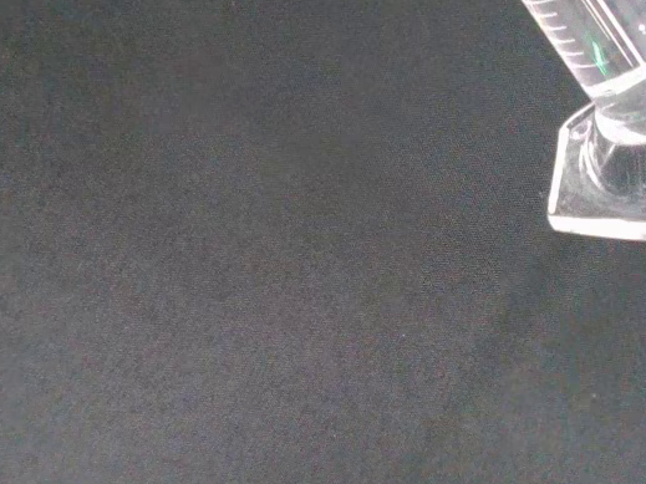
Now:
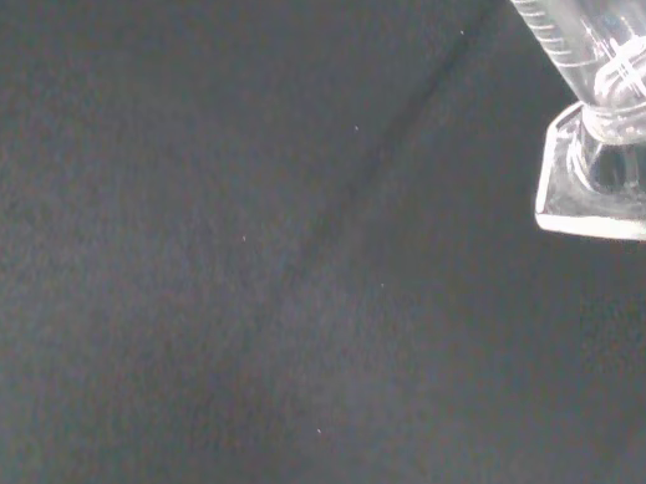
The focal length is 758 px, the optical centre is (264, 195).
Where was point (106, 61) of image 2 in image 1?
[227, 133]
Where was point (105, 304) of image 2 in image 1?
[240, 414]
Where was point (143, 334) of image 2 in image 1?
[287, 452]
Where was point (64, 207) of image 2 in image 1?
[189, 300]
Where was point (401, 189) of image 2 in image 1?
[606, 268]
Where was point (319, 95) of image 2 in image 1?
[484, 154]
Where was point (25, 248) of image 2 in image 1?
[149, 348]
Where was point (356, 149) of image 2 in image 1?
[539, 219]
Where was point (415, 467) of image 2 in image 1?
out of view
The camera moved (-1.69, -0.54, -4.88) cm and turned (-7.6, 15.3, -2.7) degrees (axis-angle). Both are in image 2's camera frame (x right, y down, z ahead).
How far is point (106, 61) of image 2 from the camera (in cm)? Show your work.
Match in image 1: (227, 133)
Lens distortion: small
Without the rotation = (227, 133) rotated by (7.6, -15.3, 2.7) degrees = (19, 17)
Disparity in x = 19 - 106 = -87 px
Pixels from centre = 19 - 264 = -245 px
Depth = (focal length · move right - pixels from centre · move ahead) / disparity = (758 · (-1.69) - (-245) · (-4.88)) / (-87) = (-1281.02 - 1195.6) / (-87) = -2476.62 / (-87) = 28.5 cm
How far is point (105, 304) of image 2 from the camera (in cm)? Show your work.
Match in image 1: (240, 414)
Lens distortion: small
Without the rotation = (240, 414) rotated by (7.6, -15.3, 2.7) degrees = (26, 309)
Disparity in x = 26 - 105 = -79 px
Pixels from centre = 26 - 264 = -238 px
Depth = (focal length · move right - pixels from centre · move ahead) / disparity = (758 · (-1.69) - (-238) · (-4.88)) / (-79) = (-1281.02 - 1161.44) / (-79) = -2442.46 / (-79) = 30.9 cm
